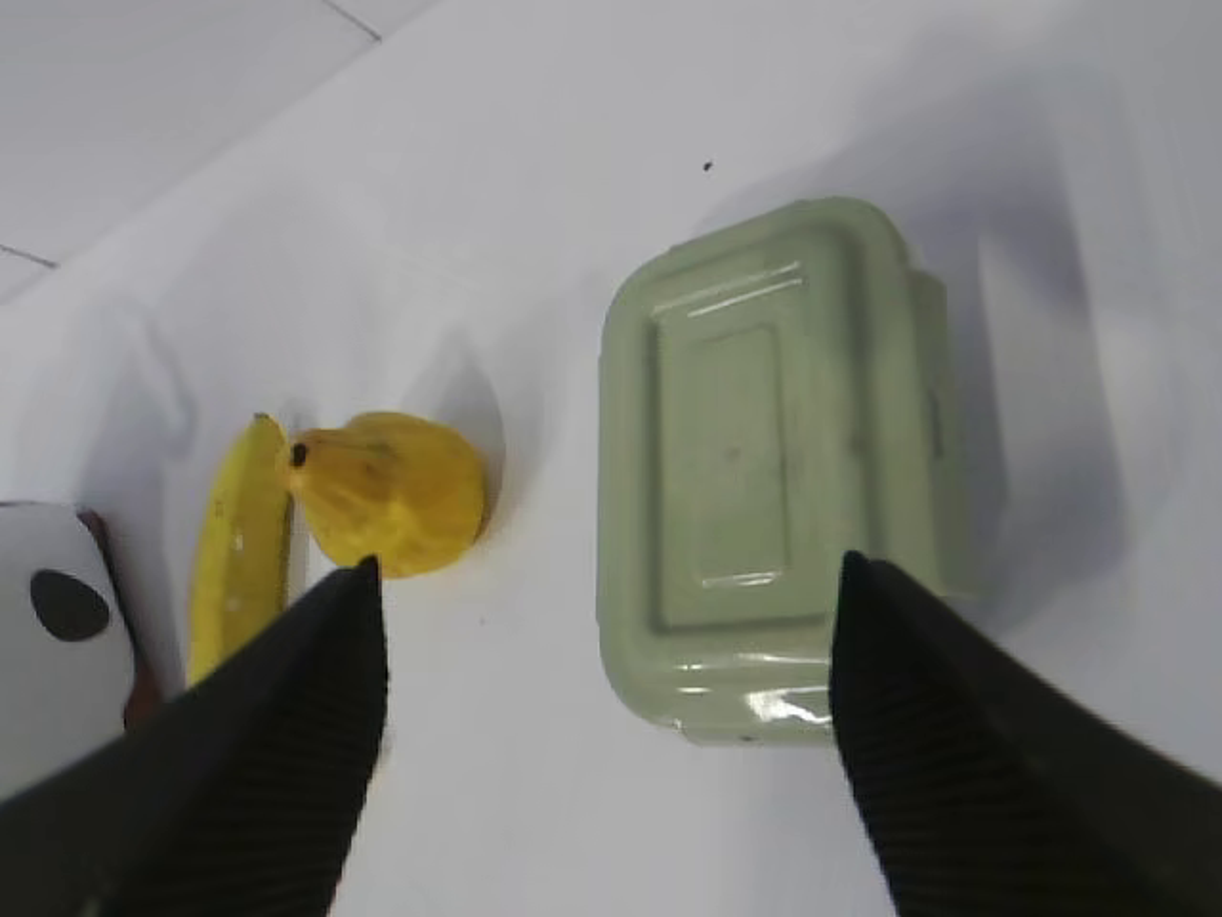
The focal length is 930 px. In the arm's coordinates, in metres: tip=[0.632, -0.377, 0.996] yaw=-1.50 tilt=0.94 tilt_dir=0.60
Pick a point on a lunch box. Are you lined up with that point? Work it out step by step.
Lunch box: pixel (785, 459)
Spot straight below the gripper: (966, 689)
Error right in the image ≈ -0.024 m
Error up in the image ≈ 0.057 m
Image right, in the arm's axes = (cos(yaw), sin(yaw)) = (cos(-1.50), sin(-1.50)) = (0.071, -0.997)
Image up, in the arm's axes = (-sin(yaw), cos(yaw)) = (0.997, 0.071)
Move = error right * image right + error up * image up = -0.024 * (0.071, -0.997) + 0.057 * (0.997, 0.071) = (0.055, 0.028) m
Goal = tip + move = (0.632, -0.377) + (0.055, 0.028) = (0.687, -0.349) m
Length of the move = sqrt(0.055^2 + 0.028^2) = 0.062 m
Lined up (within 0.02 m)? 0.062 >= 0.02, so no
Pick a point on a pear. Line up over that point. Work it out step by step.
Pear: pixel (392, 490)
Spot straight below the gripper: (966, 689)
Error right in the image ≈ -0.189 m
Error up in the image ≈ 0.080 m
Image right, in the arm's axes = (cos(yaw), sin(yaw)) = (cos(-1.50), sin(-1.50)) = (0.071, -0.997)
Image up, in the arm's axes = (-sin(yaw), cos(yaw)) = (0.997, 0.071)
Move = error right * image right + error up * image up = -0.189 * (0.071, -0.997) + 0.080 * (0.997, 0.071) = (0.066, 0.194) m
Goal = tip + move = (0.632, -0.377) + (0.066, 0.194) = (0.698, -0.183) m
Length of the move = sqrt(0.066^2 + 0.194^2) = 0.205 m
Lined up to begin with (within 0.02 m)? 0.205 >= 0.02, so no
